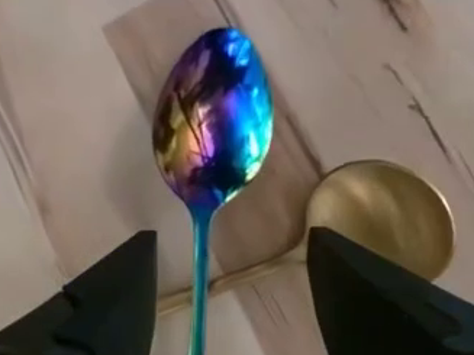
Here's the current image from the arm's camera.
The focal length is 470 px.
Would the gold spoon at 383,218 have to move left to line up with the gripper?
yes

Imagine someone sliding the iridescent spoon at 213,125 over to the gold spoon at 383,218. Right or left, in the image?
right

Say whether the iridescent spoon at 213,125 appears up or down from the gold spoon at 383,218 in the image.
up

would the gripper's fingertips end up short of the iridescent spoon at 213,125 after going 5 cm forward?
no

